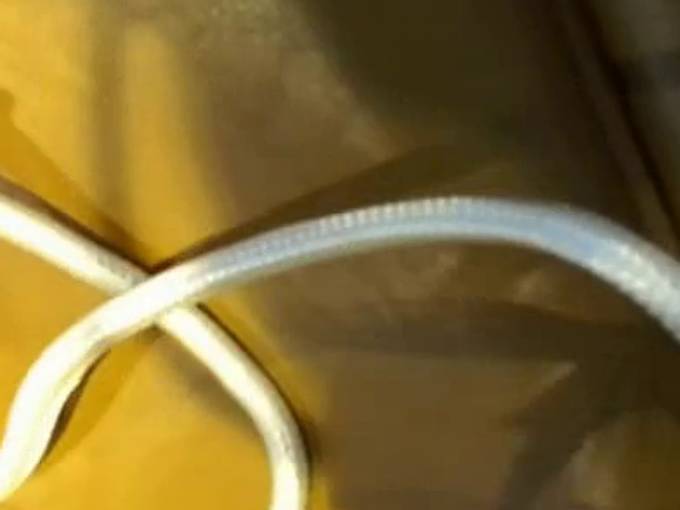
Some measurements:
[request] From the camera, how far is the spot at (33, 255), in cm?
[reply] 22.6 cm.
[request] In this photo, does the spot at (264, 387) lie less than 50 cm from the point the shot was taken from?
[reply] yes
[request] What is the distance between the camera and the spot at (193, 127), in cm?
[reply] 22.0 cm.
[request] does the spot at (0, 167) sit further than 50 cm away from the lens
[reply] no
[request] How far from the camera would you say the spot at (233, 379) is, in cm?
[reply] Looks like 22.1 cm.
[request] How far away from the viewer does the spot at (222, 99) sit, in cm?
[reply] 21.8 cm.
